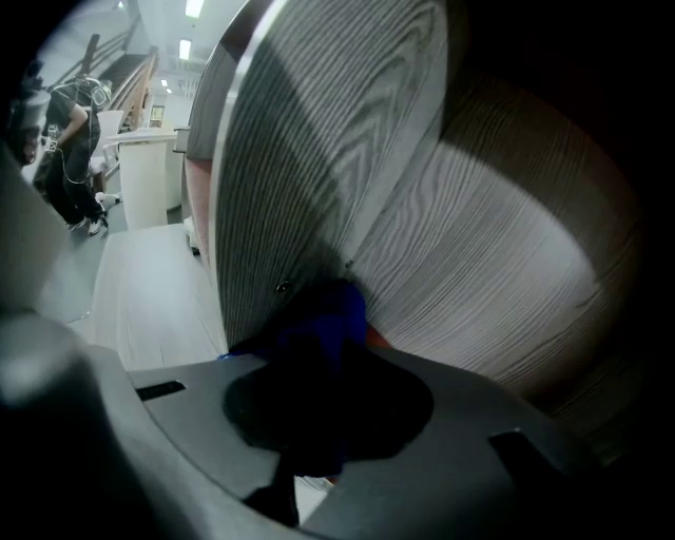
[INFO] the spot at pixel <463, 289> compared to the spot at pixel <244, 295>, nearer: spot at pixel <244, 295>
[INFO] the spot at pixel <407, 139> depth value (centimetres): 7.3
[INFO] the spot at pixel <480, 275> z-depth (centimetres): 9.8
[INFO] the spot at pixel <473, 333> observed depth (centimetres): 10.6
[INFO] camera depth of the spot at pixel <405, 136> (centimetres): 7.0
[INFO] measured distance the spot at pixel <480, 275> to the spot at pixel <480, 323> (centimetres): 4.1
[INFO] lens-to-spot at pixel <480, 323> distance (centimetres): 10.1
